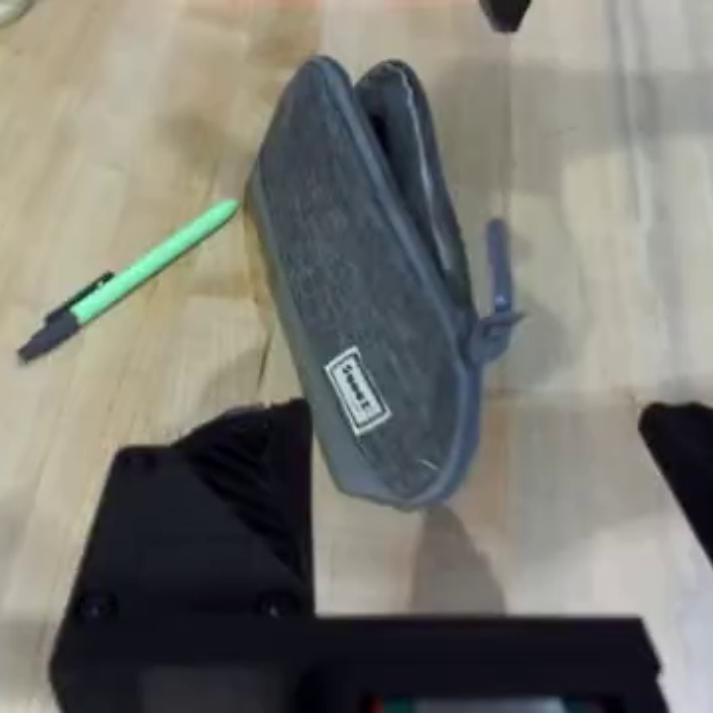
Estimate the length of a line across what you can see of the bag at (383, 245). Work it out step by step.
True size ≈ 20.9 cm
Opposite edges: (326, 58), (457, 488)
Apparent size = √((457 - 326)² + (488 - 58)²) = 450 px
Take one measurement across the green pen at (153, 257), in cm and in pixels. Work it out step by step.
True size ≈ 14.2 cm
Opposite edges: (20, 355), (233, 200)
Apparent size = √((233 - 20)² + (355 - 200)²) = 263 px
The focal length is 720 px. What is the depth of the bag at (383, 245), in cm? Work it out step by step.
Distance = focal length · true size / apparent size = 720 · 20.9 / 450 = 33.4 cm
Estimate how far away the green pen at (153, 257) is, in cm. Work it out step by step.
Distance = focal length · true size / apparent size = 720 · 14.2 / 263 = 38.9 cm
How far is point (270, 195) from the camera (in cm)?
37.7
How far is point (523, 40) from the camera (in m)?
0.53
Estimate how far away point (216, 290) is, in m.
0.39
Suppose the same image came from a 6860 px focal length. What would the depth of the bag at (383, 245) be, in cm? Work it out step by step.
Distance = focal length · true size / apparent size = 6860 · 20.9 / 450 = 318.6 cm
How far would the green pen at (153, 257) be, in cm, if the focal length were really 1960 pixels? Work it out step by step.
Distance = focal length · true size / apparent size = 1960 · 14.2 / 263 = 105.8 cm
